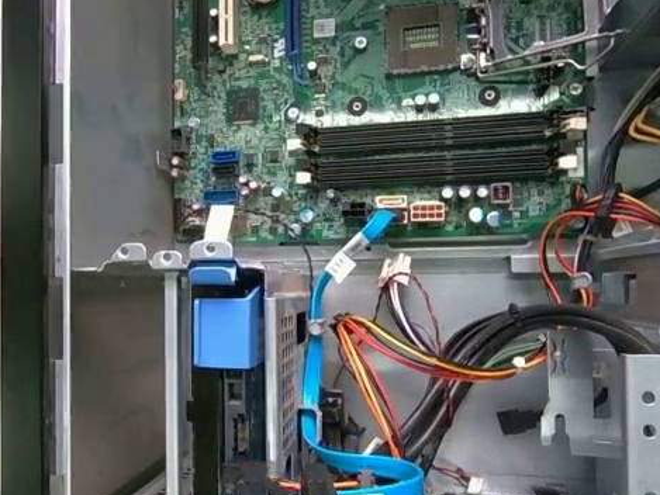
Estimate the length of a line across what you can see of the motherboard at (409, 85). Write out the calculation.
True size ≈ 24.3 cm
Endpoints: (173, 85), (587, 85)
Apparent size = 587 − 173 = 414 px
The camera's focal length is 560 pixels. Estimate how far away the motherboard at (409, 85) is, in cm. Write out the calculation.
Distance from the camera = focal length × true size ÷ apparent size = 560 × 24.3 ÷ 414 = 32.9 cm
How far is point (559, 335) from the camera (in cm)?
26.6
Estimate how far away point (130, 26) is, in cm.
31.8
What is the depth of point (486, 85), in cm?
31.6
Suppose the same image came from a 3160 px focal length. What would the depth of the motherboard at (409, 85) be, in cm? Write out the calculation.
Distance from the camera = focal length × true size ÷ apparent size = 3160 × 24.3 ÷ 414 = 185.5 cm
